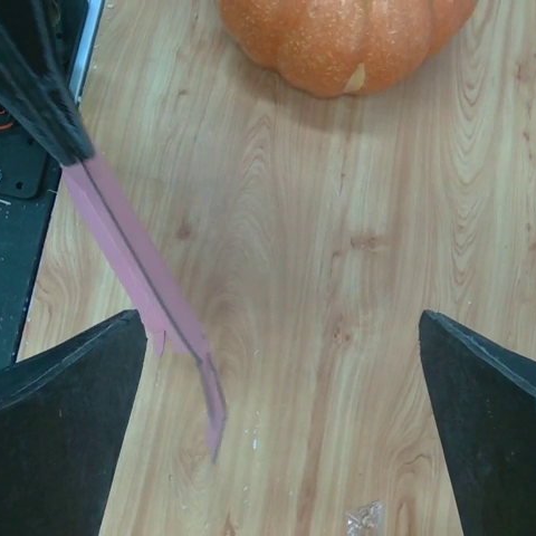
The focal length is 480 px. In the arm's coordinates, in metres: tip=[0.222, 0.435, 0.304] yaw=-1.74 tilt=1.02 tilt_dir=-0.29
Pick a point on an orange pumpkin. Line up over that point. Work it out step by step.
Orange pumpkin: at (342, 47)
Where the gripper would land: (216, 328)
Offset right in the image ≈ 0.084 m
Offset up in the image ≈ 0.206 m
Image right, in the arm's axes = (cos(yaw), sin(yaw)) = (cos(-1.74), sin(-1.74)) = (-0.168, -0.986)
Image up, in the arm's axes = (-sin(yaw), cos(yaw)) = (0.986, -0.168)
Move = offset right · image right + offset up · image up = 0.084 · (-0.168, -0.986) + 0.206 · (0.986, -0.168) = (0.189, -0.117) m
Target = tip + move = (0.222, 0.435) + (0.189, -0.117) = (0.411, 0.318) m
Length of the move = √(0.189² + (-0.117)²) = 0.222 m
Lined up already (within 0.02 m)? 0.222 ≥ 0.02, so no
